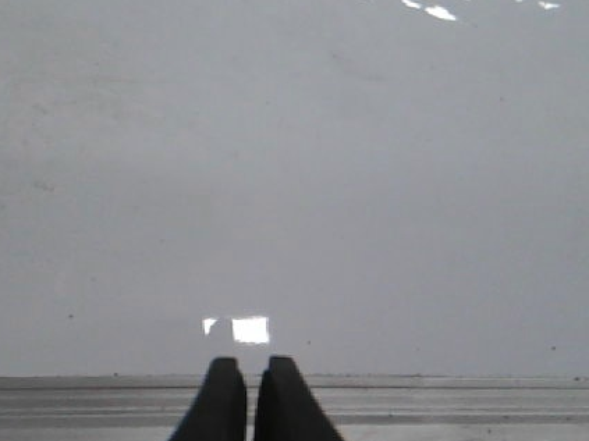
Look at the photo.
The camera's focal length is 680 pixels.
The gap between the jaw tips and the whiteboard at column 229, row 184 is about 0.08 m.
